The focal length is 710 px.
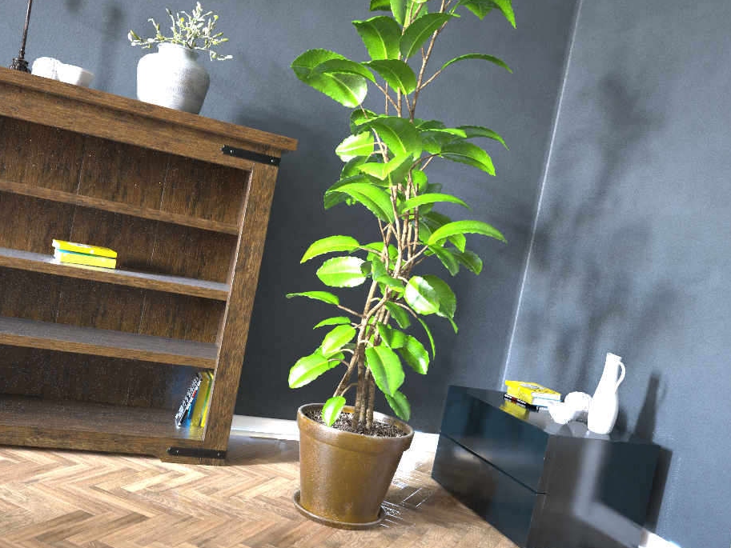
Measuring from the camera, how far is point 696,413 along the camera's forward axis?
2355 mm

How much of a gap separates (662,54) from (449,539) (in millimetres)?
1990

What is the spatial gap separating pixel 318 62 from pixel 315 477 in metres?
1.32

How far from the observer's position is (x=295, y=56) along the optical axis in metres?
2.88

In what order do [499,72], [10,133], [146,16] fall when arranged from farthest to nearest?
[499,72] → [146,16] → [10,133]

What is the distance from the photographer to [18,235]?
99.1 inches

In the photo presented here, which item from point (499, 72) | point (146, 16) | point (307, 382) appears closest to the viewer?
point (307, 382)

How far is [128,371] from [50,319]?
342 mm

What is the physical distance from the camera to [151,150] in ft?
8.72

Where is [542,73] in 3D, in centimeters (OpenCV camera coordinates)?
(81, -92, 330)

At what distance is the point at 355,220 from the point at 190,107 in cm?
89

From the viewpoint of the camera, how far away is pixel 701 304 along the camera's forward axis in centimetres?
241

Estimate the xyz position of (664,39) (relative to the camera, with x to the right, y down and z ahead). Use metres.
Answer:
(1.15, -0.91, 2.80)

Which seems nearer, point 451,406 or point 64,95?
point 64,95

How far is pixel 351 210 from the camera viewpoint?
9.92ft

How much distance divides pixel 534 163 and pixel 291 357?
1439 millimetres

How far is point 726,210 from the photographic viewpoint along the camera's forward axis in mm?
2392

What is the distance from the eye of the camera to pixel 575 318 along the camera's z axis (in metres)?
2.99

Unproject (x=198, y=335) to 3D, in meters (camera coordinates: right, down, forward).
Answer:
(-0.66, 0.24, 2.78)

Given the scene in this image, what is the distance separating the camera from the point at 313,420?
2.25 m

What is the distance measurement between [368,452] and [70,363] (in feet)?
4.10

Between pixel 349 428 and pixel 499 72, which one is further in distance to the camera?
pixel 499 72

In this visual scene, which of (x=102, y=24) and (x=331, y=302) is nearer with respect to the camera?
(x=331, y=302)
